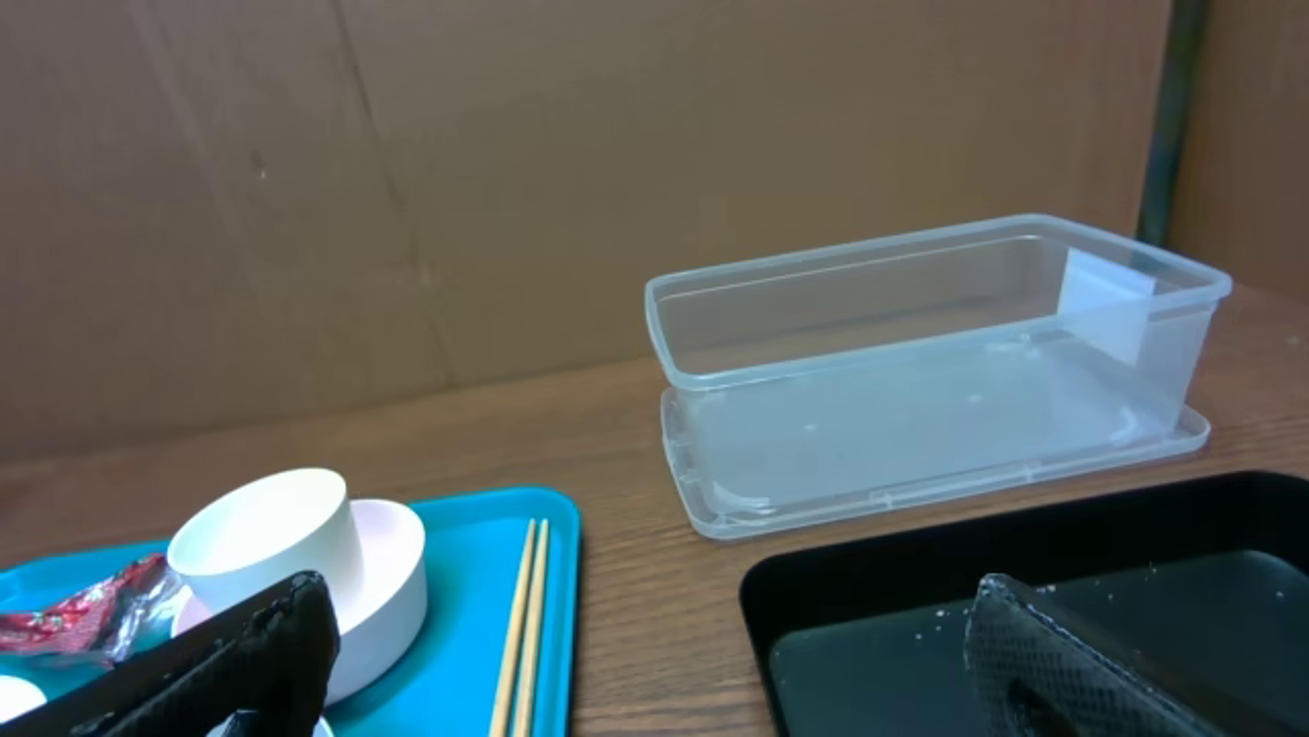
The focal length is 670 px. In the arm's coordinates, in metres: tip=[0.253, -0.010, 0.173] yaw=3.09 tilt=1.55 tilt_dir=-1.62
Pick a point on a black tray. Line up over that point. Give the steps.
Black tray: pixel (870, 658)
Going straight down, the gripper lands: below the image
Gap right in the image ≈ 0.071 m
Gap up in the image ≈ 0.143 m
Image right, in the arm's axes = (cos(yaw), sin(yaw)) = (cos(3.09), sin(3.09)) = (-0.999, 0.052)
Image up, in the arm's axes = (-sin(yaw), cos(yaw)) = (-0.052, -0.999)
Move = gap right × image right + gap up × image up = 0.071 × (-0.999, 0.052) + 0.143 × (-0.052, -0.999) = (-0.078, -0.139) m
Goal = tip + move = (0.253, -0.010) + (-0.078, -0.139) = (0.175, -0.149) m
Distance to move = √((-0.078)² + (-0.139)²) = 0.159 m
Lined up to begin with (within 0.02 m)? 0.159 ≥ 0.02, so no
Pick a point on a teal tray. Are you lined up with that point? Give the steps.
Teal tray: pixel (471, 553)
Going straight down, the gripper lands: below the image
Gap right in the image ≈ -0.143 m
Gap up in the image ≈ 0.245 m
Image right, in the arm's axes = (cos(yaw), sin(yaw)) = (cos(3.09), sin(3.09)) = (-0.999, 0.052)
Image up, in the arm's axes = (-sin(yaw), cos(yaw)) = (-0.052, -0.999)
Move = gap right × image right + gap up × image up = -0.143 × (-0.999, 0.052) + 0.245 × (-0.052, -0.999) = (0.130, -0.252) m
Goal = tip + move = (0.253, -0.010) + (0.130, -0.252) = (0.383, -0.262) m
Distance to move = √(0.130² + (-0.252)²) = 0.284 m
Lined up (within 0.02 m)? 0.284 ≥ 0.02, so no
